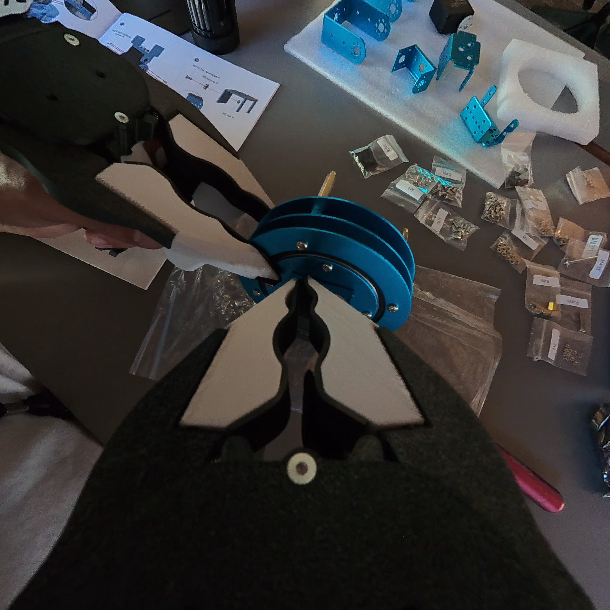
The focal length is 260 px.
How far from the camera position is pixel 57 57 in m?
0.12

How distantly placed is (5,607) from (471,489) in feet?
0.85

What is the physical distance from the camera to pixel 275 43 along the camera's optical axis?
0.32 m

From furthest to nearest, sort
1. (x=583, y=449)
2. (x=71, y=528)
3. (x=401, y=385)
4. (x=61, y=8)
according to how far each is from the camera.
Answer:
1. (x=61, y=8)
2. (x=583, y=449)
3. (x=401, y=385)
4. (x=71, y=528)

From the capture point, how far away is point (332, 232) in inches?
5.13

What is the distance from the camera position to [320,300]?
11.2 centimetres

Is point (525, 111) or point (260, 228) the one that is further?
point (525, 111)

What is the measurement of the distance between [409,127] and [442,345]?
0.26 metres

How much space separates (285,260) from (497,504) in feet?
0.44

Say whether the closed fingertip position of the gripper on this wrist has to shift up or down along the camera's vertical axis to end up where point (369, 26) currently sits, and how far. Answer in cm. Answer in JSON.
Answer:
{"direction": "up", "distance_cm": 33.9}

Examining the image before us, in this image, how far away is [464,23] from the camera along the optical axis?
333 millimetres

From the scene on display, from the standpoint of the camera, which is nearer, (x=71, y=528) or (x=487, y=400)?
(x=71, y=528)

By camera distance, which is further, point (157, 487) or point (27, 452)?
point (27, 452)

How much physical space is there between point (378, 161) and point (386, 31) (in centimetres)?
18.0

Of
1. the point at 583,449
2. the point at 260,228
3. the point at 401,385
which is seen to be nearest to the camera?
the point at 401,385

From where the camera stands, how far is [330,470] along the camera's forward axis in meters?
0.05

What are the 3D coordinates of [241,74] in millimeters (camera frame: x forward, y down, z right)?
(308, -277, -76)

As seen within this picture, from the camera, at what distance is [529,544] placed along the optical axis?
0.04 metres

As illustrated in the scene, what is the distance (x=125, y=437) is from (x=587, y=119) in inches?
20.38

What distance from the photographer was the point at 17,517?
6.34 inches

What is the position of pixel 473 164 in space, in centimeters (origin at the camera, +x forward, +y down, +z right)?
(29.6, -16.3, 19.5)

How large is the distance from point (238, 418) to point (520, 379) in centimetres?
28.7

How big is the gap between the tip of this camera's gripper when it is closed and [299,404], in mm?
124

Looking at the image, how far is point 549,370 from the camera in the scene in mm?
247

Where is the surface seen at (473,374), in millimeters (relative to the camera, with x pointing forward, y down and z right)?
(240, 65, 158)

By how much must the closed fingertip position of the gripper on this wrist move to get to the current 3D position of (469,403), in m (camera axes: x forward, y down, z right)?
(0.081, 0.105, 0.151)

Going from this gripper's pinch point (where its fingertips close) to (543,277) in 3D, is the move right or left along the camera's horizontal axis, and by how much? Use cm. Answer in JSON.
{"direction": "right", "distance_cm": 24.7}
